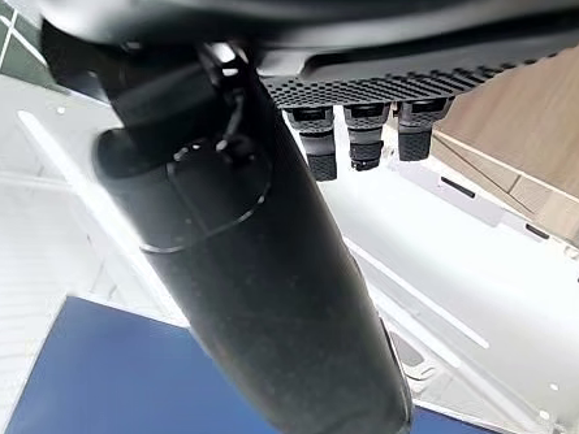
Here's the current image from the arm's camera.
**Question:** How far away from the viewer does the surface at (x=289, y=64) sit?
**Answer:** about 5.7 centimetres

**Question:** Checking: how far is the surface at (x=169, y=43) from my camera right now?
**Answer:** about 5.2 centimetres

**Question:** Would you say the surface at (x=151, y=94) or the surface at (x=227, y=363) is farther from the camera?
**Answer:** the surface at (x=227, y=363)

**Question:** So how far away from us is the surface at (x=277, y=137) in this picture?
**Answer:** about 6.2 centimetres

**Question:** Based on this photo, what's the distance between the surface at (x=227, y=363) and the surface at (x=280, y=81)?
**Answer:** about 5.2 centimetres

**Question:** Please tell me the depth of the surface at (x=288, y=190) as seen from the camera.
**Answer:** about 6.3 centimetres

